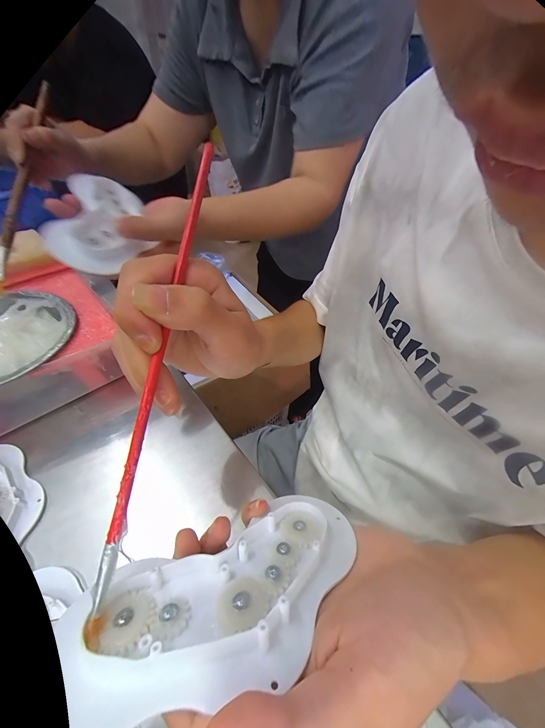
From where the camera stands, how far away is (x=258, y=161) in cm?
48.4

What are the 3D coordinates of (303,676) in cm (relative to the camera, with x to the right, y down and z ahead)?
(1.2, 11.9, 10.1)

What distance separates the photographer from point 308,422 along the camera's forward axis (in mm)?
493

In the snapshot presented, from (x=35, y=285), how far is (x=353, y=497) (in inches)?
19.69

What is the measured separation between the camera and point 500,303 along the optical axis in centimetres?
16.8

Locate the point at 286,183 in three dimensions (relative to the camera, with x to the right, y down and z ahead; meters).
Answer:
(0.019, -0.259, 0.382)

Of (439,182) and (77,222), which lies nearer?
(439,182)

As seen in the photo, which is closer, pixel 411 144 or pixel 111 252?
pixel 411 144

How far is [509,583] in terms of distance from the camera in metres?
0.158

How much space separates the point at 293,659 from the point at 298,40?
0.572 metres

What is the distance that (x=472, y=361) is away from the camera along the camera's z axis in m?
0.190

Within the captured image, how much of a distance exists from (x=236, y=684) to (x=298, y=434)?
1.228 feet

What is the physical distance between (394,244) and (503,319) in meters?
0.110

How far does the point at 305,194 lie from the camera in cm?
39.7

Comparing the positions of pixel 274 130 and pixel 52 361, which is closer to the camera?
pixel 52 361

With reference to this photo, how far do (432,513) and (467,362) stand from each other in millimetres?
198

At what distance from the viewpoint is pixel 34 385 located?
279mm

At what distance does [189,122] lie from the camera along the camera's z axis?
0.626m

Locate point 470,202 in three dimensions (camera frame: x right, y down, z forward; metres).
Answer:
(0.131, -0.107, 0.176)

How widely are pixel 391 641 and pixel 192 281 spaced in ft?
0.582

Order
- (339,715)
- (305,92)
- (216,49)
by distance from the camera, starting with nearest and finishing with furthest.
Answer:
(339,715)
(305,92)
(216,49)

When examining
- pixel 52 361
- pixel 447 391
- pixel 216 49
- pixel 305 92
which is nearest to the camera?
pixel 447 391

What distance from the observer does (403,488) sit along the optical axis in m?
0.312
